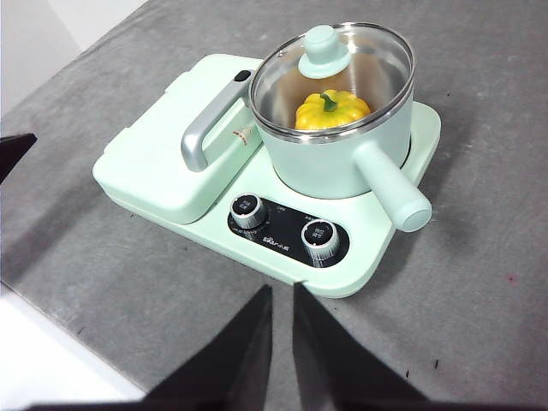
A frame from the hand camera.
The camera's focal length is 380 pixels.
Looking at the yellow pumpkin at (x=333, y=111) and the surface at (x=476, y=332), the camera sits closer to the surface at (x=476, y=332).
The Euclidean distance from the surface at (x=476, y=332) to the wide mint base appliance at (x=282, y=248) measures 183 millimeters.
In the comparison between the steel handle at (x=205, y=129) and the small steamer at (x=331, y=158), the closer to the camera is the small steamer.
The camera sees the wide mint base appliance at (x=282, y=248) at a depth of 368 millimeters.
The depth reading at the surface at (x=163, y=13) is 912 millimeters.
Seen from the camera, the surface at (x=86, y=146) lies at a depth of 652 millimeters.
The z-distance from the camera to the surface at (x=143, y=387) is 376 millimeters.
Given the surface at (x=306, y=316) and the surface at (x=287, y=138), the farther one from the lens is the surface at (x=287, y=138).
